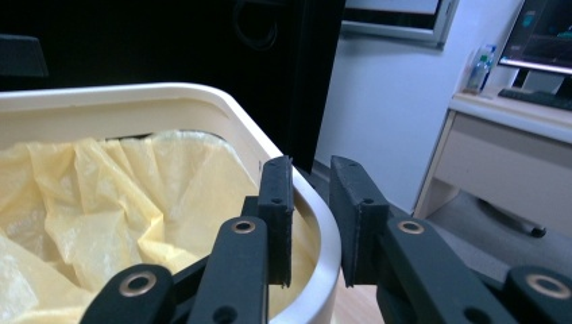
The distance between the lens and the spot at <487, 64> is 1.233 metres.
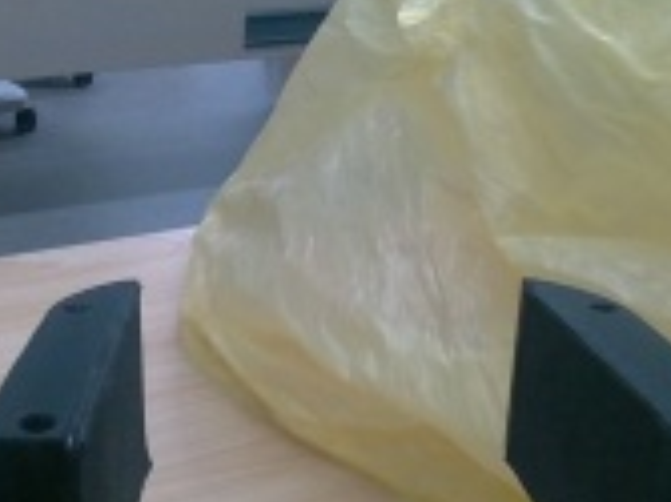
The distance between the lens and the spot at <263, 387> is 0.360 metres.
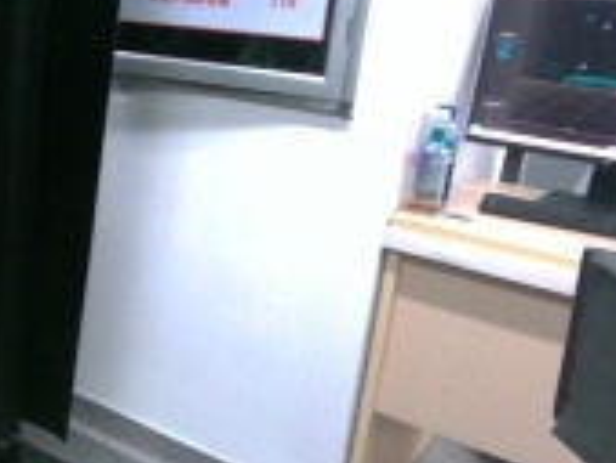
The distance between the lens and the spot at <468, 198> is 1.777 metres.
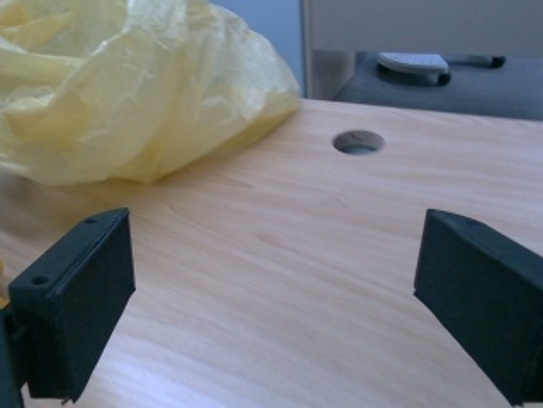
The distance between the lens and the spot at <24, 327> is 0.061 metres.
